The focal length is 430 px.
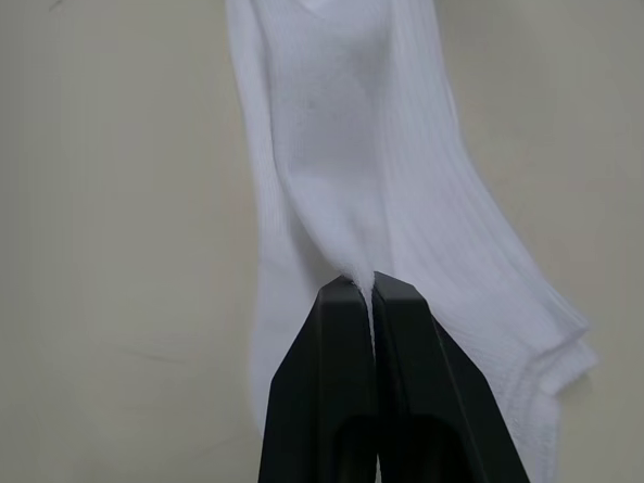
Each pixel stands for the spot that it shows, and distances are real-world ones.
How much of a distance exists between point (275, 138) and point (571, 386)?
0.364 feet

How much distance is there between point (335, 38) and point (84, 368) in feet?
0.378

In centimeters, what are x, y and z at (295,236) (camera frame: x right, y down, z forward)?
(-0.7, -0.1, 11.1)

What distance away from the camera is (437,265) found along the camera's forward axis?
118 mm

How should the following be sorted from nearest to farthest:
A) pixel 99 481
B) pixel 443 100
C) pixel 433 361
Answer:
pixel 433 361, pixel 99 481, pixel 443 100

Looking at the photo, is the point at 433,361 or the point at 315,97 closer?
the point at 433,361

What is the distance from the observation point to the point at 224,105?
0.144 meters

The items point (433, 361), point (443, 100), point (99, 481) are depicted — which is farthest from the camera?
point (443, 100)

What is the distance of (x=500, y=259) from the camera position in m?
0.124

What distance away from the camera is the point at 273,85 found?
0.397 ft

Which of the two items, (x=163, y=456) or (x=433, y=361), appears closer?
(x=433, y=361)

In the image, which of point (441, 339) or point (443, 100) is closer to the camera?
point (441, 339)

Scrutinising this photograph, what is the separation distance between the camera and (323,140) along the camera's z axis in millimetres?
116

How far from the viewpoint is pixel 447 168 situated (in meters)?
0.135

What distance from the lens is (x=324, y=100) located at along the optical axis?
0.391 feet

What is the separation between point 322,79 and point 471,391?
9.2cm

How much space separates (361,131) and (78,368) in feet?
0.324

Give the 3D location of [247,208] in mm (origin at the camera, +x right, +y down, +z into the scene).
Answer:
(-22, -10, 128)

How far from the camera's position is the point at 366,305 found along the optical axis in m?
0.077

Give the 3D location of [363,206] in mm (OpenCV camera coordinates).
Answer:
(11, -9, 114)

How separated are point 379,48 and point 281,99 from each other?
0.042 m

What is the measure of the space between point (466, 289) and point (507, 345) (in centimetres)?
1.8

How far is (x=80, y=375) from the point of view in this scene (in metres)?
0.109
